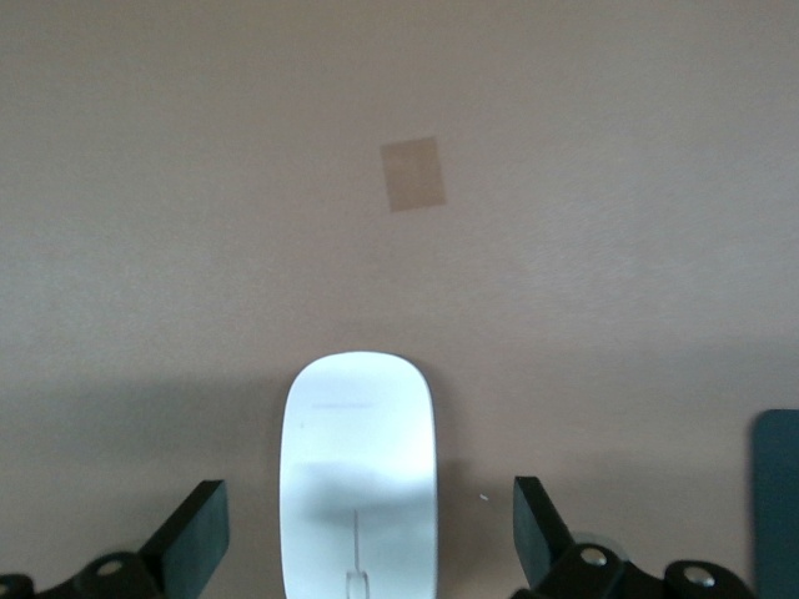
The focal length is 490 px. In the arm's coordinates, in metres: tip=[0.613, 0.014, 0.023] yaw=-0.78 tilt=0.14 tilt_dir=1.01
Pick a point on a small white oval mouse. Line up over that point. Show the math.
Small white oval mouse: pixel (360, 469)
Going straight down, the gripper lands at: (376, 476)
Error right in the picture ≈ -0.006 m
Error up in the picture ≈ 0.003 m
Picture right, in the arm's axes = (cos(yaw), sin(yaw)) = (cos(-0.78), sin(-0.78)) = (0.711, -0.703)
Picture up, in the arm's axes = (-sin(yaw), cos(yaw)) = (0.703, 0.711)
Move = error right · picture right + error up · picture up = -0.006 · (0.711, -0.703) + 0.003 · (0.703, 0.711) = (-0.002, 0.006) m
Goal = tip + move = (0.613, 0.014) + (-0.002, 0.006) = (0.611, 0.020) m
Length of the move = √((-0.002)² + 0.006²) = 0.006 m
Lined up before moving (within 0.02 m)? 0.006 < 0.02, so yes
